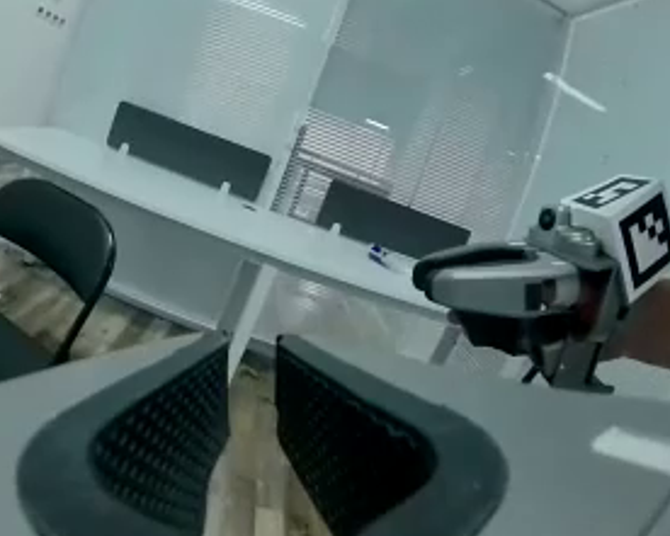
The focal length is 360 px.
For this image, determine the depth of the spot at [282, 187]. Seen from the camera, the spot at [282, 187] lies at a depth of 1711 mm.
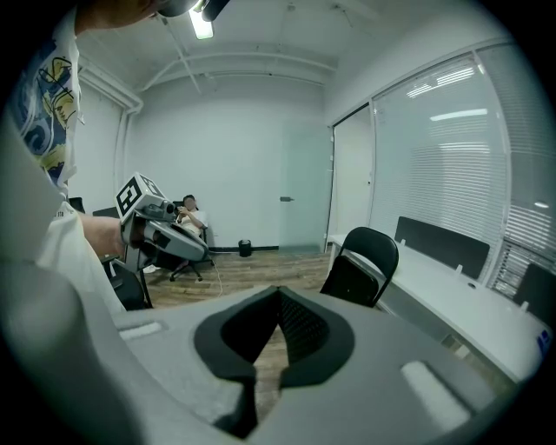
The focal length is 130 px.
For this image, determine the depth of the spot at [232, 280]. Seen from the camera, the spot at [232, 280] lies at a depth of 1602 mm.
